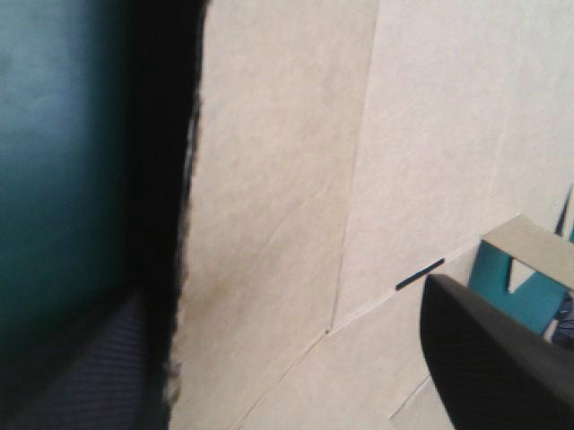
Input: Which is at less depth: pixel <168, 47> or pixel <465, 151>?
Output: pixel <168, 47>
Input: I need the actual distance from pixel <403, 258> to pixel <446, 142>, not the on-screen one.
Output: 6.6 cm
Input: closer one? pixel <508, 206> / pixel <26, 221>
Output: pixel <26, 221>
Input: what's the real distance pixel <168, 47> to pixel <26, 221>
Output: 5.1 cm
